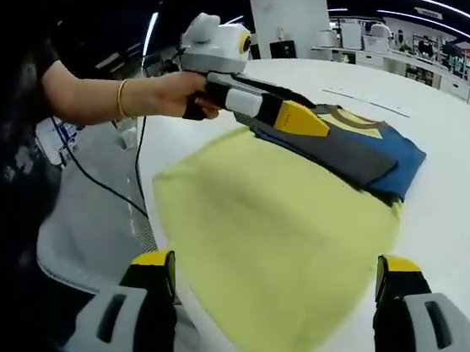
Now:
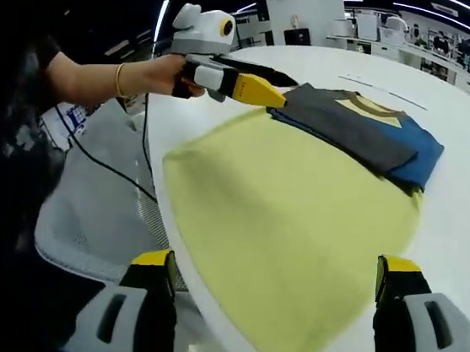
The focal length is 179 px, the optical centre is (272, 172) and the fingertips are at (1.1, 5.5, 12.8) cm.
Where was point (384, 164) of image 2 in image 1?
[363, 176]
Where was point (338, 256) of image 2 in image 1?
[322, 265]
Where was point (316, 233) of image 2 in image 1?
[299, 245]
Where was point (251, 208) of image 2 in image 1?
[237, 224]
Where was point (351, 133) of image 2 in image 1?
[331, 148]
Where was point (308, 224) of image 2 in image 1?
[291, 238]
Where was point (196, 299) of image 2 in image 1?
[189, 312]
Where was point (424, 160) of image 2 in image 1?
[405, 169]
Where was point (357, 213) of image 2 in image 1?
[337, 225]
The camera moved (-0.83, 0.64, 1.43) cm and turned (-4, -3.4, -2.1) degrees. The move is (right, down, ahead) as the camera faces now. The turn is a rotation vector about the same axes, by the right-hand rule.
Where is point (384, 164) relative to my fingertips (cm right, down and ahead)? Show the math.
Match in image 1: (363, 176)
Lens distortion: too large to triangulate
Estimated depth ≈ 20.6 cm
Right of the camera ≈ 15.0 cm
Down from the camera ≈ -1.2 cm
Offset = (right, down, depth) - fingertips = (15.0, -1.2, 20.6) - (1.1, 5.5, 12.8) = (13.9, -6.7, 7.8) cm
Between the fingers? no
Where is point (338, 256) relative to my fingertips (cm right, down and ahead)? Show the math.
Match in image 1: (322, 265)
Lens distortion: too large to triangulate
Estimated depth ≈ 14.8 cm
Right of the camera ≈ 6.3 cm
Down from the camera ≈ 7.9 cm
Offset = (right, down, depth) - fingertips = (6.3, 7.9, 14.8) - (1.1, 5.5, 12.8) = (5.2, 2.4, 2.0) cm
Between the fingers? no
